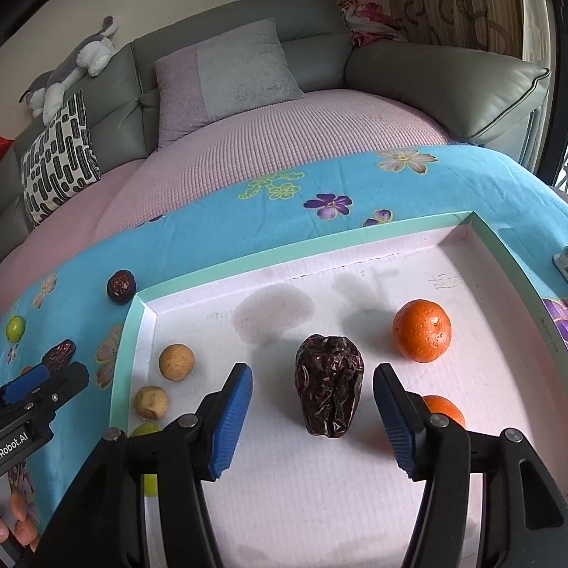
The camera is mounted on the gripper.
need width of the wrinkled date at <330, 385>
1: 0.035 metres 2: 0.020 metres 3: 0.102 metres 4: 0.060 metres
1

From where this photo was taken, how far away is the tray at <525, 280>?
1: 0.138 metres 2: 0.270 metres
1

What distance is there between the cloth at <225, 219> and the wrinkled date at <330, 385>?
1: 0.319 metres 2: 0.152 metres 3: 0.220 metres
3

